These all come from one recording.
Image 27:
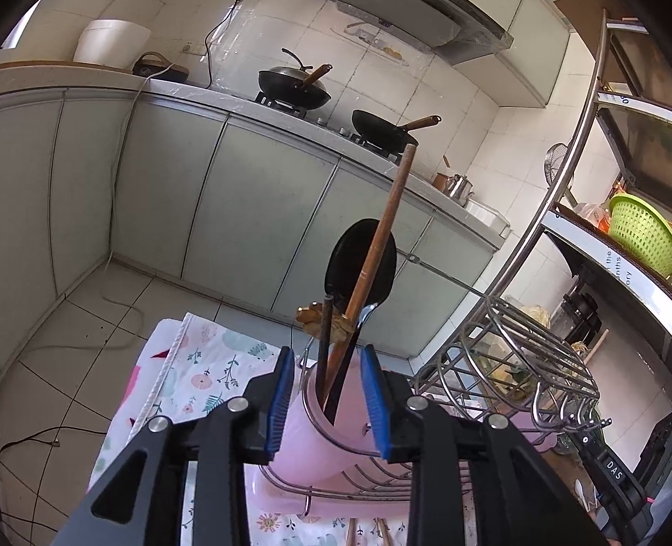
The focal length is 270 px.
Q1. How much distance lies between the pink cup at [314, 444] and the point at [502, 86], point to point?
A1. roughly 64.6 inches

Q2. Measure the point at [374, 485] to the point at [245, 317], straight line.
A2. roughly 39.2 inches

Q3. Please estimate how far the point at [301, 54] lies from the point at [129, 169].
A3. roughly 38.6 inches

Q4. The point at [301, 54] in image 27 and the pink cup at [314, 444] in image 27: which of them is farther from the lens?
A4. the point at [301, 54] in image 27

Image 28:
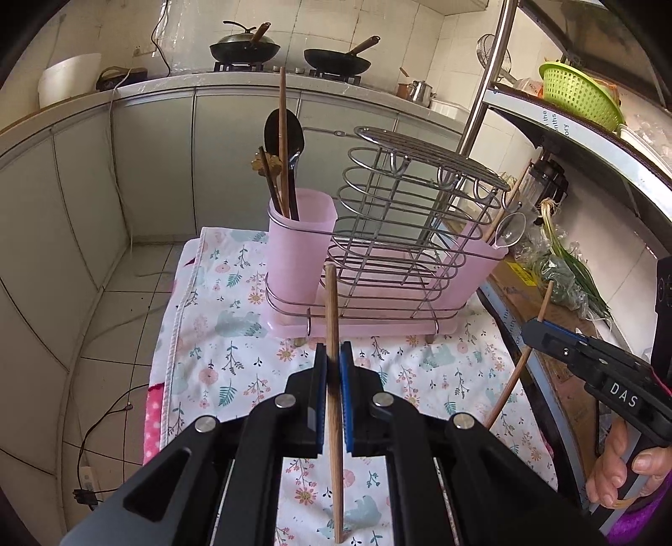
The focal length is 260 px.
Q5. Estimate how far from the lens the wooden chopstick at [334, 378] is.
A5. roughly 4.5 inches

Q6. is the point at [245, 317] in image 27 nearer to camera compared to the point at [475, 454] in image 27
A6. nope

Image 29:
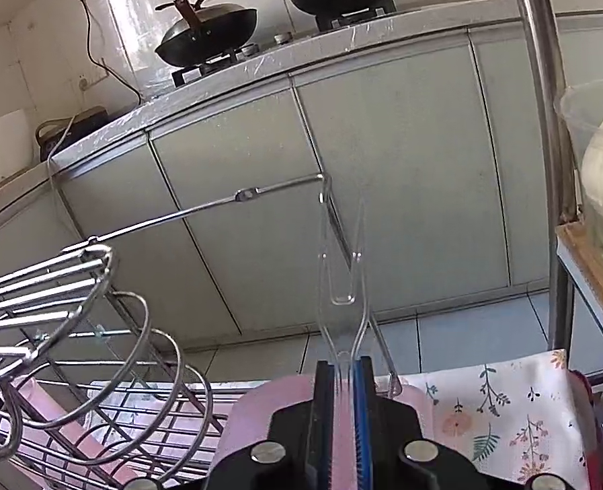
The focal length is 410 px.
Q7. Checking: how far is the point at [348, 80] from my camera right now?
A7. roughly 32.7 inches

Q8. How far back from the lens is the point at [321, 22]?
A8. roughly 41.0 inches

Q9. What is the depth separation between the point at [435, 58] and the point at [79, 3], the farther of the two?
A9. roughly 22.1 inches

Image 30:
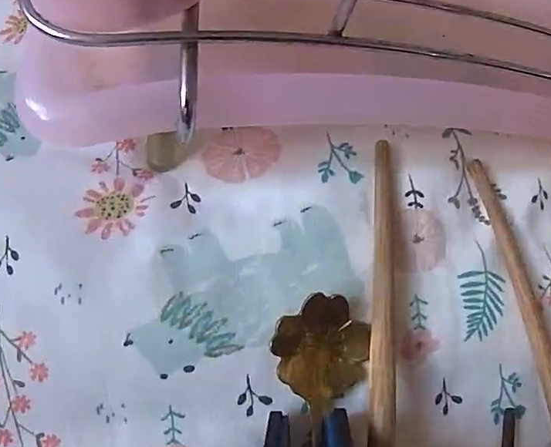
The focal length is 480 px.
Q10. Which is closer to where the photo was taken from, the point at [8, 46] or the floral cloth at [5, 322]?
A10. the floral cloth at [5, 322]

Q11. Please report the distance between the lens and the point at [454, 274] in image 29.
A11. roughly 40.0 inches

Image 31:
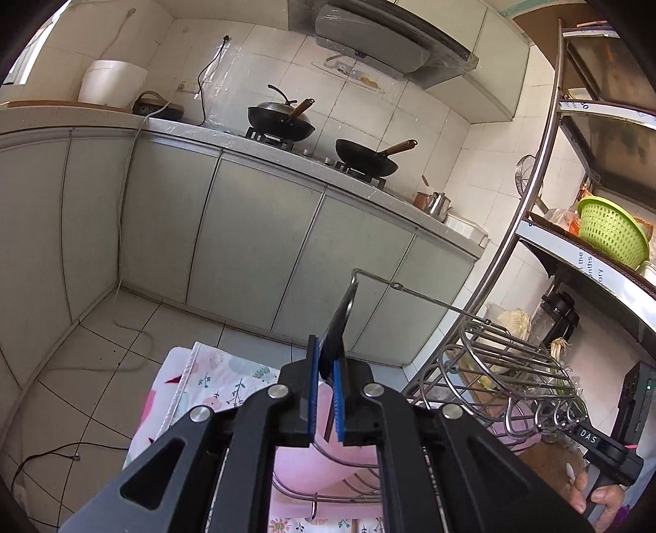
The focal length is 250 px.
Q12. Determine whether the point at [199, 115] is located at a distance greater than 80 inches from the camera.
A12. nope

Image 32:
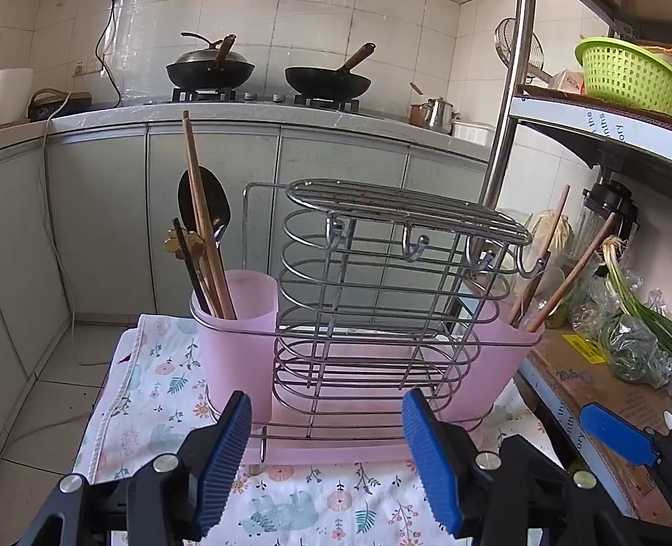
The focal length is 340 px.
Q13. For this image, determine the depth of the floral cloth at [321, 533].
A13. roughly 8.6 inches

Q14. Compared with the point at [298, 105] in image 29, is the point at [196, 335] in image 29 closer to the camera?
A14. nope

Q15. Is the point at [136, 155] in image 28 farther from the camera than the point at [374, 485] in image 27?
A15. yep

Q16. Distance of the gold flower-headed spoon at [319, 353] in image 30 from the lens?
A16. roughly 4.8 inches

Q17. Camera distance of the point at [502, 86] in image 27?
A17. roughly 38.1 inches

